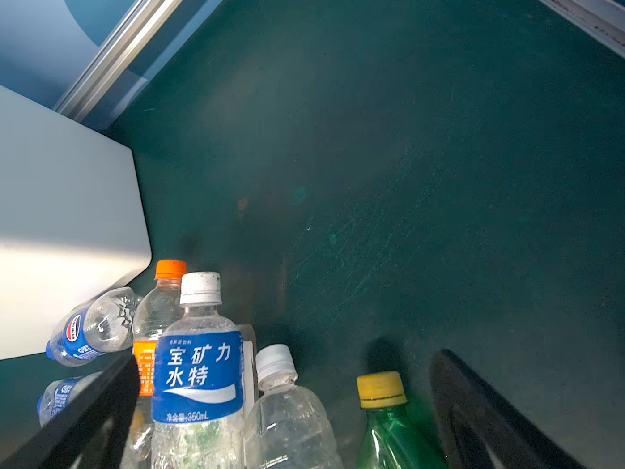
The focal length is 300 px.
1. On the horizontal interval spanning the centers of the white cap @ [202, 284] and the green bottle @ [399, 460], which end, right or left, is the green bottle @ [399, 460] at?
right
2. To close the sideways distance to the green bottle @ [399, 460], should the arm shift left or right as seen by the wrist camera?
right
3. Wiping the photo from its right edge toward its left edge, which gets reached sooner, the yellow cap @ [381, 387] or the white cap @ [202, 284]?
the yellow cap
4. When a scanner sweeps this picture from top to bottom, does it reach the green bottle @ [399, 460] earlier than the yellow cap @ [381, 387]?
no
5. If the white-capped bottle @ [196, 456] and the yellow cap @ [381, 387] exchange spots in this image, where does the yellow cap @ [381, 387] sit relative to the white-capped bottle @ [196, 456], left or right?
left
